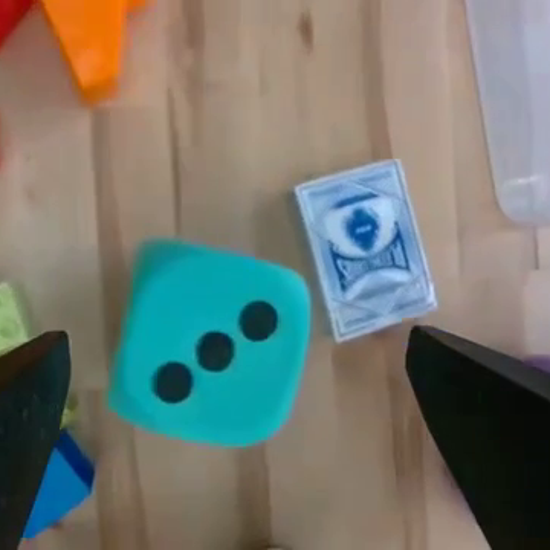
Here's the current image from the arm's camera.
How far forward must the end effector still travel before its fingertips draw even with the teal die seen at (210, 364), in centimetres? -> Around 8.7cm forward.
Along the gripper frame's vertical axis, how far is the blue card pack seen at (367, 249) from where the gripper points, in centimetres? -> You'd move 3.3cm down.
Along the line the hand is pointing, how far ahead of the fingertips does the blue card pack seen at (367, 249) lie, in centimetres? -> Approximately 17.7cm.
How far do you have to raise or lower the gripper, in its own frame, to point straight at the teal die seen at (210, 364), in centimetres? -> It's 5.4cm down in the gripper's frame.
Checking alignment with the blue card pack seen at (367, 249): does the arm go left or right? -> My answer: right.
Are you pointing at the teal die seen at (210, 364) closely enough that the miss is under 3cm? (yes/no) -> no
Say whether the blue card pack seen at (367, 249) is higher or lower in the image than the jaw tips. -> In the image, the blue card pack seen at (367, 249) appears higher than the jaw tips.
